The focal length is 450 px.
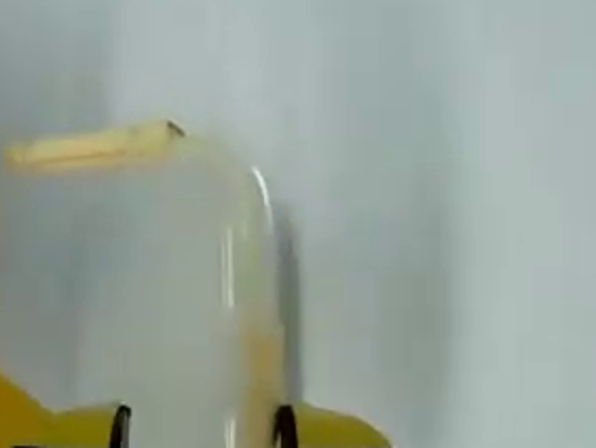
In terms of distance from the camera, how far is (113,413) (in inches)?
3.71

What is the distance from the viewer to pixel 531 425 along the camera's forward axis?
0.575 ft

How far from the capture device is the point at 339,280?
18.8 centimetres

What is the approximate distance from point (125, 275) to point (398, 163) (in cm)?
13.3

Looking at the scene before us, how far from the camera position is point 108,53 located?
206 millimetres

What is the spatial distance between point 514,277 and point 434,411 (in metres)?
0.067

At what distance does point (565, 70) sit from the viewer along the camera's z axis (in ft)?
0.608

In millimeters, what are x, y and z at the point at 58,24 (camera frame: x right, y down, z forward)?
(-132, -116, 211)

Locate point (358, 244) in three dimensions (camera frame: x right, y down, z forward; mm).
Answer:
(26, 8, 189)

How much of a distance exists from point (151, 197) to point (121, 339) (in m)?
0.069

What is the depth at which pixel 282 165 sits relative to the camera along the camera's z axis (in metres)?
0.194

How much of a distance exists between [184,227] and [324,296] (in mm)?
68

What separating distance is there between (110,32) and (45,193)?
0.093 meters

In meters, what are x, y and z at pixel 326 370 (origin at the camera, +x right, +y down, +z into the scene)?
(0.014, 0.062, 0.186)

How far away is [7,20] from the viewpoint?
0.215 metres

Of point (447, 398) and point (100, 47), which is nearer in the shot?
point (447, 398)

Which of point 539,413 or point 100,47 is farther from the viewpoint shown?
point 100,47

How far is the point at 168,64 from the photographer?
202mm

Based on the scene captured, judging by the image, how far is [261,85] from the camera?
197mm

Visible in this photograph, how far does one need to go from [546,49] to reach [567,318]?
12.5cm
